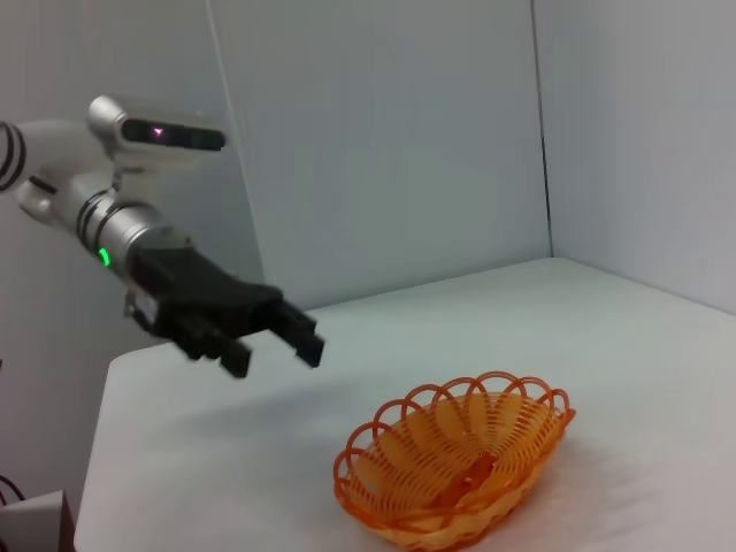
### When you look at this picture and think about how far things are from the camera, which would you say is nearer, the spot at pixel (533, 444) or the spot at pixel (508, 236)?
The spot at pixel (533, 444).

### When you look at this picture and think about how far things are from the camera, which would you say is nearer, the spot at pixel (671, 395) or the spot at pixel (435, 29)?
The spot at pixel (671, 395).

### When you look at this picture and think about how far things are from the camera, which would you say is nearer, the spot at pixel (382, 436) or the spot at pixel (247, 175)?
The spot at pixel (382, 436).

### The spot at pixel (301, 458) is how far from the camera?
0.520m.

